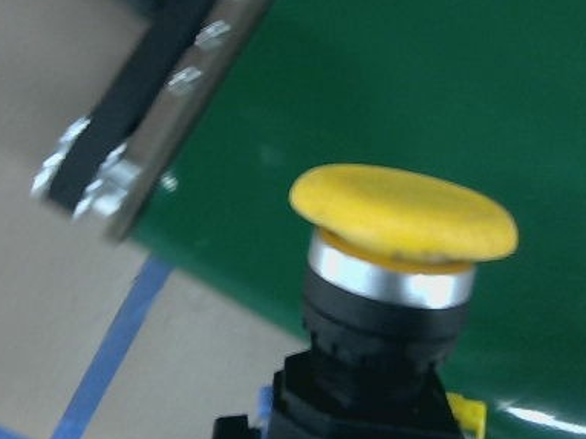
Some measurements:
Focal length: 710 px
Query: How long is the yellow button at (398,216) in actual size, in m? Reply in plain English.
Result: The length of the yellow button at (398,216) is about 0.044 m.
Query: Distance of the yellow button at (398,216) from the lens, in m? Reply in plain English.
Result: Measured from the camera, the yellow button at (398,216) is 0.127 m away.
